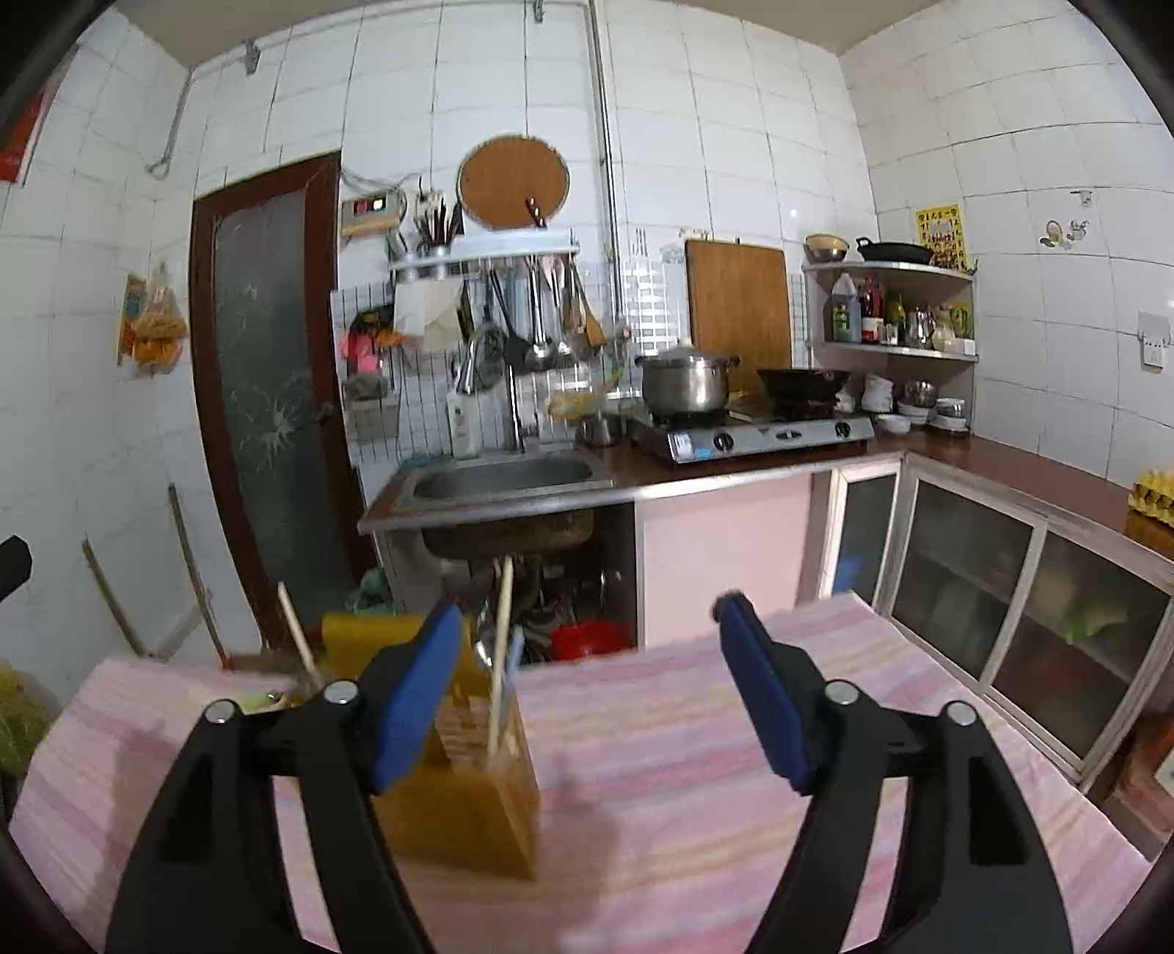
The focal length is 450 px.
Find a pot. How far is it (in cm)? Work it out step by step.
Pixel: (682, 379)
Edge pixels: (643, 384), (727, 377)
Apparent span = √((727 − 643)² + (384 − 377)²) = 84 px
Physical span ≈ 23.1 cm
Depth = focal length × physical span / apparent span = 450 × 23.1 / 84 = 123.8 cm
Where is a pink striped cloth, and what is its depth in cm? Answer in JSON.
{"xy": [666, 820], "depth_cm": 25.2}
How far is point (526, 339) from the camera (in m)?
1.296
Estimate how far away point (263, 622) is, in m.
1.475
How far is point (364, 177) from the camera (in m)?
1.127
